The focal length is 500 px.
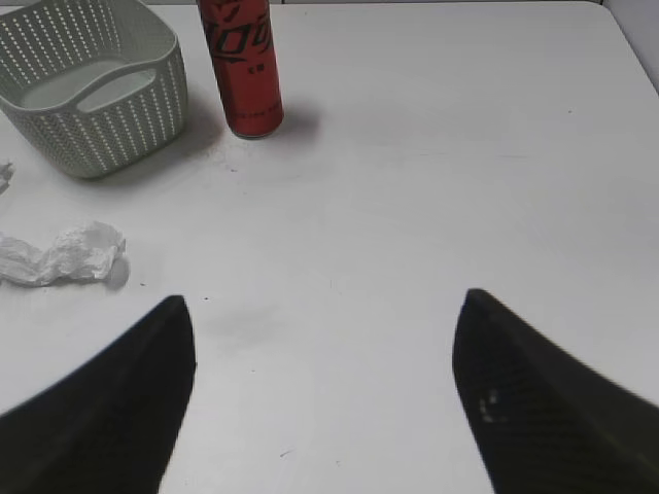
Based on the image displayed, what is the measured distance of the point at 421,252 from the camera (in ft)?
1.276

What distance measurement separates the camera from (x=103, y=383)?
0.266 ft

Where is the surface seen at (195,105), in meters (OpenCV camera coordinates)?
(-0.139, -0.125, 0.516)

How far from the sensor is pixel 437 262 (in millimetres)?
382

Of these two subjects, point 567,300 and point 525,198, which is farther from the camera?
point 525,198

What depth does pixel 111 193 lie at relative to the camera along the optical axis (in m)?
0.444

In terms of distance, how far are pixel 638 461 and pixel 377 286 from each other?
1.026 ft

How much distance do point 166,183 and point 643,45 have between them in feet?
1.664

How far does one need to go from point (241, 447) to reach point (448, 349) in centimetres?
14.5

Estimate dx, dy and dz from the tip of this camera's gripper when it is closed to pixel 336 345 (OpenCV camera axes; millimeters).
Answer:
(4, 54, 223)

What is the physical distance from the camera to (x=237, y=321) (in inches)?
14.12

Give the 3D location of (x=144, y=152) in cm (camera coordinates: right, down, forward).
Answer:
(-17.0, -6.8, 46.1)

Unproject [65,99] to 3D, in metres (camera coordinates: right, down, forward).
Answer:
(-0.273, -0.132, 0.522)

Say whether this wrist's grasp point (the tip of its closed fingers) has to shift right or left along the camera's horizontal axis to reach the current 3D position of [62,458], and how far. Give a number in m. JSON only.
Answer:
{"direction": "left", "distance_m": 0.032}

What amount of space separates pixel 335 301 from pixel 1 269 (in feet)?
0.814

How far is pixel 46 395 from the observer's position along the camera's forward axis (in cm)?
7.8

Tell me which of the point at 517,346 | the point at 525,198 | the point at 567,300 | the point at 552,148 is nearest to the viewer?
the point at 517,346

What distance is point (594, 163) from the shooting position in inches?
17.31

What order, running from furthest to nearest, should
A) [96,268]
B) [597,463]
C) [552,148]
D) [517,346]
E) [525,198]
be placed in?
[552,148], [525,198], [96,268], [517,346], [597,463]

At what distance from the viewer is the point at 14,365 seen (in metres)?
0.345

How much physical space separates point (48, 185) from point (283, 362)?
27.9cm

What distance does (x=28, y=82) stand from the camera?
1.723 ft

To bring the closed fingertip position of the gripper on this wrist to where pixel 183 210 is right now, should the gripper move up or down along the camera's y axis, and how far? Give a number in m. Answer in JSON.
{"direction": "up", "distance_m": 0.040}

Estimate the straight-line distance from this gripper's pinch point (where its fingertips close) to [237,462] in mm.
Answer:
219

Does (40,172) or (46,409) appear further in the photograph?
(40,172)

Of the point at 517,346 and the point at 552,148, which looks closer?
the point at 517,346

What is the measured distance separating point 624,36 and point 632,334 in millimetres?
379
